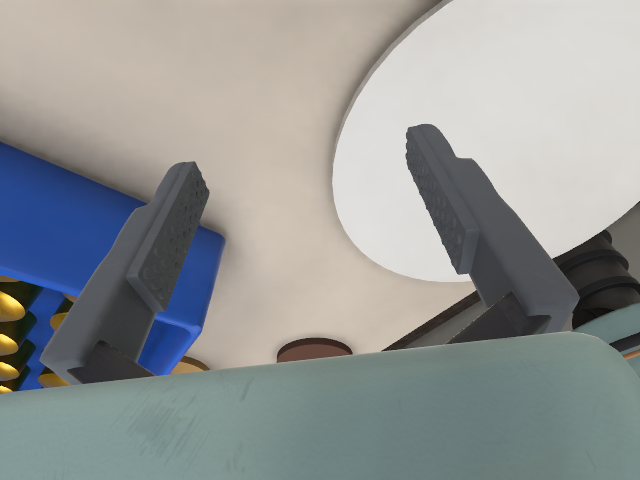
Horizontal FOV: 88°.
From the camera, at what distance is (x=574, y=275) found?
0.664 m

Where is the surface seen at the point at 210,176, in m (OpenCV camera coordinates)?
(-0.089, -0.051, 0.269)

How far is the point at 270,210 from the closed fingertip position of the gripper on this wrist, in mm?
168

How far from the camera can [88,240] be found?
230 millimetres

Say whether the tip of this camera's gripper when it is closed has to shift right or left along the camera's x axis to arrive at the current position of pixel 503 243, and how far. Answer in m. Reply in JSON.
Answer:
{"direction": "right", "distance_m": 0.047}

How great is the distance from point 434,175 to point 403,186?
0.168m

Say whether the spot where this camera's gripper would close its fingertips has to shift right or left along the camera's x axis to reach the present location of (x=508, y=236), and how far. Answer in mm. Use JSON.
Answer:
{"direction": "right", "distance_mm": 49}

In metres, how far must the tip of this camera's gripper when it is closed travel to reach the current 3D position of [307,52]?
0.116

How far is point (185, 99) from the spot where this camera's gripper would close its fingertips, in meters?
0.143

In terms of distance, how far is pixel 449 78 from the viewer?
20.6 centimetres

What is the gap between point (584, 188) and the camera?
0.870 ft

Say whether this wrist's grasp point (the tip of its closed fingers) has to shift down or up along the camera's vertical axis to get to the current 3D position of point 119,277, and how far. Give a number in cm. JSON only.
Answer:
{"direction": "down", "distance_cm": 4.0}

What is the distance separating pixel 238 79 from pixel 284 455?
0.229 meters

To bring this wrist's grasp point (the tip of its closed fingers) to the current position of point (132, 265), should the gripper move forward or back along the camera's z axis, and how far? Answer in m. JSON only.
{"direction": "back", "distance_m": 0.044}

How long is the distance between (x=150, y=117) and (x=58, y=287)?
0.126 m

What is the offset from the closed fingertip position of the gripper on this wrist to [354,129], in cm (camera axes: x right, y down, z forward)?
(3.1, -4.5, 9.7)

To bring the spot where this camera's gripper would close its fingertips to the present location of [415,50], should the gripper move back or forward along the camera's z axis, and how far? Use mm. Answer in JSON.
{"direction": "forward", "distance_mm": 64}

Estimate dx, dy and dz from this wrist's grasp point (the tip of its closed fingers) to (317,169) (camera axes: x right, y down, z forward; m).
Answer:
(0.005, -0.026, 0.136)

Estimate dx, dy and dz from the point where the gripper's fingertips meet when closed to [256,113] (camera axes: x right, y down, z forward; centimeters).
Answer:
(-3.8, -5.8, 10.3)

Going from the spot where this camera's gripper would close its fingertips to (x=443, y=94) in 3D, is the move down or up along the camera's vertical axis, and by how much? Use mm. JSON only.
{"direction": "up", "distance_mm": 62}
